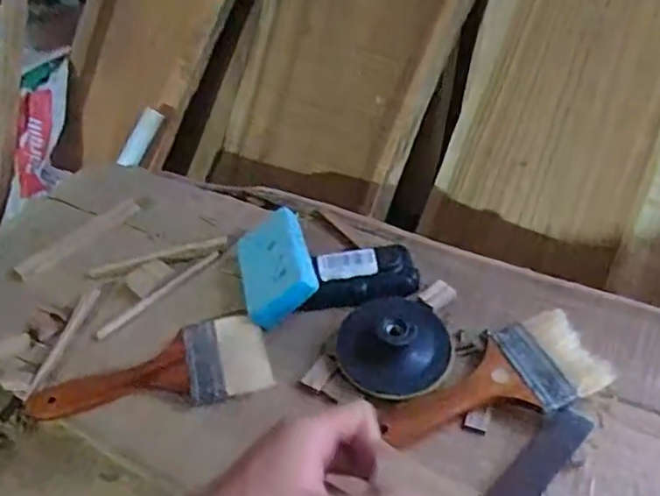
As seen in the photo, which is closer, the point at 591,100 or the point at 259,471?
the point at 259,471

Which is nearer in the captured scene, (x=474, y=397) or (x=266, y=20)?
(x=474, y=397)

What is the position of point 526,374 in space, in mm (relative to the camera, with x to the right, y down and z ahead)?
(141, 91, 455)

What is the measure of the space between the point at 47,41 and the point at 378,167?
72.5 cm

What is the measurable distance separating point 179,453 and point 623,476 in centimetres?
30.3

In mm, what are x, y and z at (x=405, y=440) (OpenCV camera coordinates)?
(52, 133, 439)

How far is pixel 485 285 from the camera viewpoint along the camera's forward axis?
551mm

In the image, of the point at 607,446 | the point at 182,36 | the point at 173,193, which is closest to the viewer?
the point at 607,446

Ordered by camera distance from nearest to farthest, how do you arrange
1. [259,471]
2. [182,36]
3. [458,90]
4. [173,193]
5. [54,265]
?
[259,471] → [54,265] → [173,193] → [458,90] → [182,36]

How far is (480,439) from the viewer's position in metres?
0.44

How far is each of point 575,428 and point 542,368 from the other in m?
0.05

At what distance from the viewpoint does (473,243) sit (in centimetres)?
70.4

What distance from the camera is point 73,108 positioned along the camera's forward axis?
919mm

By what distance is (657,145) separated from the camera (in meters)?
0.57

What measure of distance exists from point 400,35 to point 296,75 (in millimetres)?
142

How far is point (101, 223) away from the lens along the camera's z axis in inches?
25.69

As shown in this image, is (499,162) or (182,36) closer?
(499,162)

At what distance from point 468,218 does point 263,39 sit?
1.157 ft

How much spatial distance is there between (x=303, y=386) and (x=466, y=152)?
359 millimetres

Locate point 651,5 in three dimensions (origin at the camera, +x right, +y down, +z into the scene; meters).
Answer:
(0.297, -0.223, 0.586)

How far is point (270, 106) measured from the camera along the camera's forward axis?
0.81 meters

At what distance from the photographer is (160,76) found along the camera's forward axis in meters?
0.88

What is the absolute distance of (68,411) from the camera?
1.614 ft
